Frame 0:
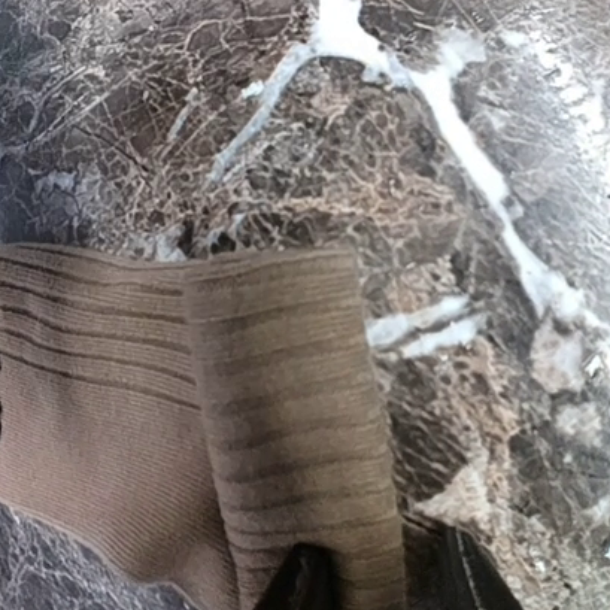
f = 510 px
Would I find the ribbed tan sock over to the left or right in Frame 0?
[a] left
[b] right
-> a
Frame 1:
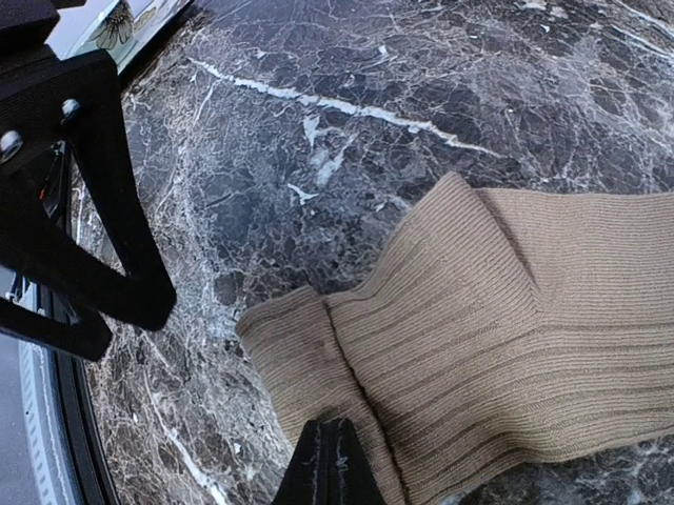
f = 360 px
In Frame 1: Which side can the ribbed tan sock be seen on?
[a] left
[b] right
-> b
